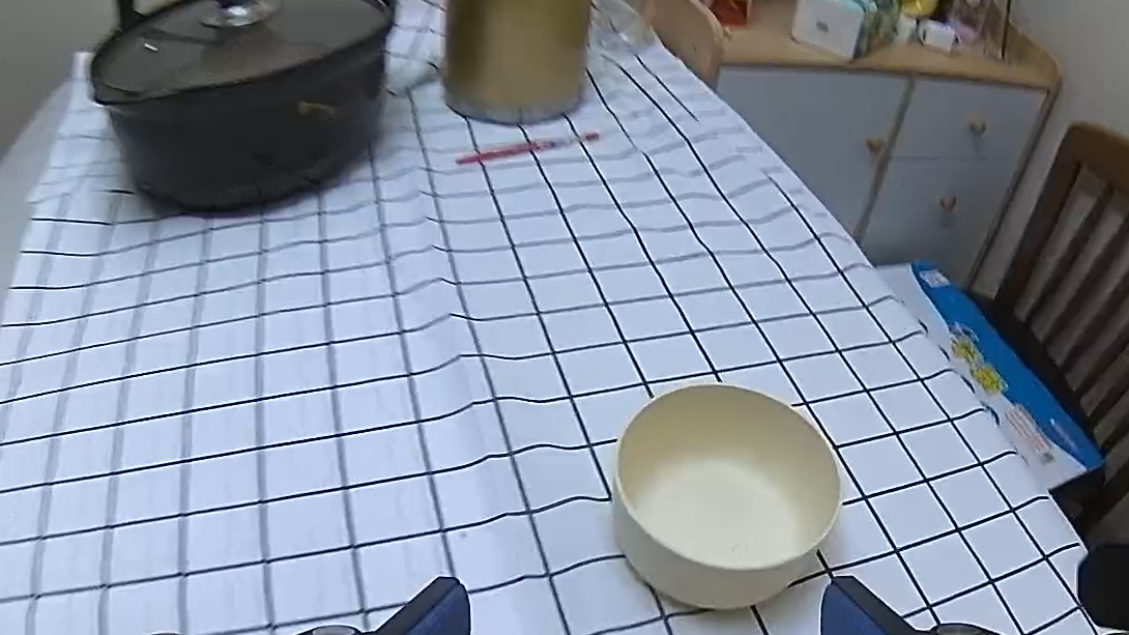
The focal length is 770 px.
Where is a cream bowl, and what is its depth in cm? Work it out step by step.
Location: (725, 496)
Edges: (728, 384), (728, 610)
Span in pixels = 610 - 384 = 226 px
Real span ~ 11.6 cm
Depth = focal length * real span / span in pixels = 770 * 11.6 / 226 = 39.5 cm
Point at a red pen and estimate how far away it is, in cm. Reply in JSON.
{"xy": [526, 148], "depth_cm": 64.6}
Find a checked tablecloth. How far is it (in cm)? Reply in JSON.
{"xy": [262, 378], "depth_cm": 42.9}
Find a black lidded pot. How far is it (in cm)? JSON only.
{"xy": [240, 97], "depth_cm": 45.1}
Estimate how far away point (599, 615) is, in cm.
35.9
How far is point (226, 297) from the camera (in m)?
0.471
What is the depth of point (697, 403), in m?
0.397
